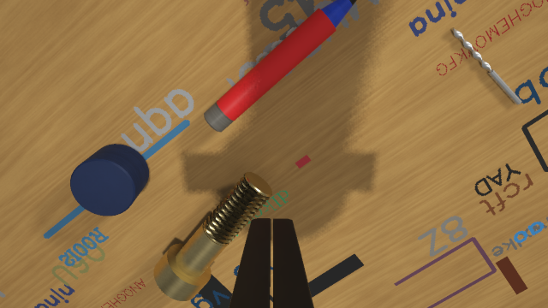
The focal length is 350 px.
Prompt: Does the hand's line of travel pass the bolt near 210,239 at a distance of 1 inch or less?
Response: no

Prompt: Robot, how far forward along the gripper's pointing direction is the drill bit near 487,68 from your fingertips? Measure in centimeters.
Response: 8.4 centimeters ahead.

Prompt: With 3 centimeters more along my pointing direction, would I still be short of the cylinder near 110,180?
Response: yes

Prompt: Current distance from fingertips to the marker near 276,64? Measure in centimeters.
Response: 8.4 centimeters, roughly.

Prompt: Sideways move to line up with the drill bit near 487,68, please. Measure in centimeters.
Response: Maybe 11.6 centimeters right.

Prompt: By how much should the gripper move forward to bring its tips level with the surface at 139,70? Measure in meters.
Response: Close to 0.081 meters.

